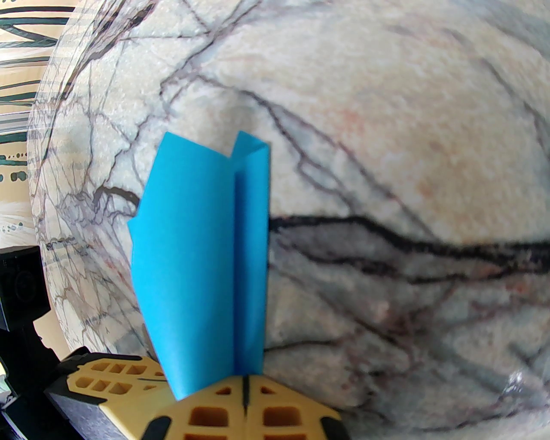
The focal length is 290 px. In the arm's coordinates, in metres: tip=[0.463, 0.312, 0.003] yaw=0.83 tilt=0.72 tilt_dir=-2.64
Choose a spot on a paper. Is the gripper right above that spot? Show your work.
Paper: at (199, 225)
Where the gripper would land: (255, 366)
Gap right in the image ≈ -0.007 m
Gap up in the image ≈ 0.052 m
Image right, in the arm's axes = (cos(yaw), sin(yaw)) = (cos(0.83), sin(0.83)) = (0.675, 0.738)
Image up, in the arm's axes = (-sin(yaw), cos(yaw)) = (-0.738, 0.675)
Move = gap right * image right + gap up * image up = -0.007 * (0.675, 0.738) + 0.052 * (-0.738, 0.675) = (-0.043, 0.030) m
Target = tip + move = (0.463, 0.312) + (-0.043, 0.030) = (0.420, 0.342) m
Length of the move = sqrt((-0.043)^2 + 0.030^2) = 0.052 m
Lined up (within 0.02 m)? 0.052 >= 0.02, so no
